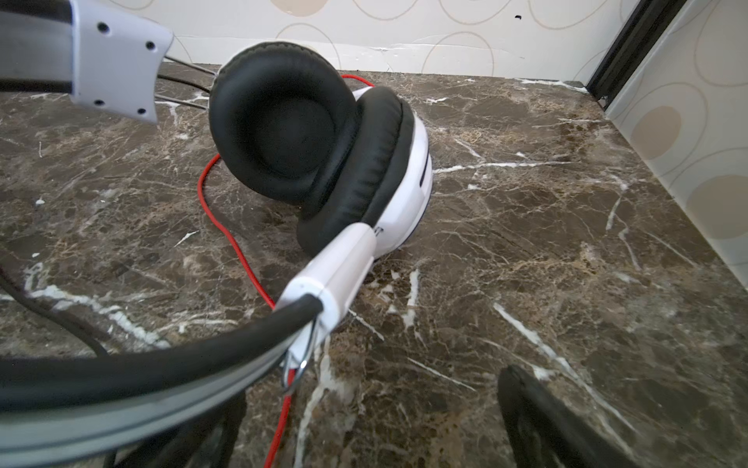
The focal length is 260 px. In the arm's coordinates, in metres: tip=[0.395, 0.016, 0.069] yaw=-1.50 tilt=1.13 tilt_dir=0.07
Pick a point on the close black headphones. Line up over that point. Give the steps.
Close black headphones: at (339, 140)
Spot straight below the gripper: (369, 403)
Gap right in the image ≈ -0.015 m
Gap up in the image ≈ 0.094 m
Image right, in the arm's axes = (cos(yaw), sin(yaw)) = (cos(-1.50), sin(-1.50)) = (0.071, -0.997)
Image up, in the arm's axes = (-sin(yaw), cos(yaw)) = (0.997, 0.071)
Move = gap right * image right + gap up * image up = -0.015 * (0.071, -0.997) + 0.094 * (0.997, 0.071) = (0.093, 0.022) m
Goal = tip + move = (0.395, 0.016) + (0.093, 0.022) = (0.488, 0.038) m
Distance to move = sqrt(0.093^2 + 0.022^2) = 0.096 m
Lined up already (within 0.02 m)? 0.096 >= 0.02, so no
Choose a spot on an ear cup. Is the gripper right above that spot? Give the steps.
Ear cup: at (375, 166)
Spot straight below the gripper: (369, 403)
Gap right in the image ≈ 0.003 m
Gap up in the image ≈ 0.082 m
Image right, in the arm's axes = (cos(yaw), sin(yaw)) = (cos(-1.50), sin(-1.50)) = (0.071, -0.997)
Image up, in the arm's axes = (-sin(yaw), cos(yaw)) = (0.997, 0.071)
Move = gap right * image right + gap up * image up = 0.003 * (0.071, -0.997) + 0.082 * (0.997, 0.071) = (0.082, 0.003) m
Goal = tip + move = (0.395, 0.016) + (0.082, 0.003) = (0.477, 0.019) m
Distance to move = sqrt(0.082^2 + 0.003^2) = 0.082 m
Lined up (within 0.02 m)? 0.082 >= 0.02, so no
